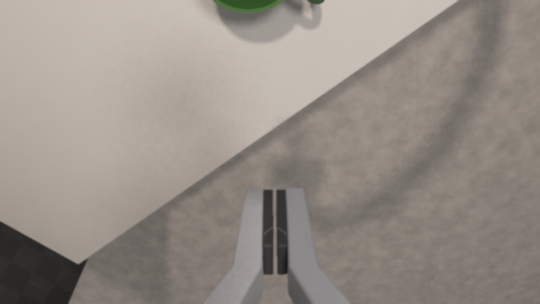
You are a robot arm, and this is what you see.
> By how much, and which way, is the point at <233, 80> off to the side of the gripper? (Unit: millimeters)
45mm left
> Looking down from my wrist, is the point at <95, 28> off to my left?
yes
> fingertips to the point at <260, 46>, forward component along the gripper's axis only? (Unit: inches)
approximately 14.0in
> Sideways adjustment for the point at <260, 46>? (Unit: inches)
0.5in left
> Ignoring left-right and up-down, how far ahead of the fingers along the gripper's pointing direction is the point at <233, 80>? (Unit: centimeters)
approximately 35.6cm
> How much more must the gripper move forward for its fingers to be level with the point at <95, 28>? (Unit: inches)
approximately 14.0in
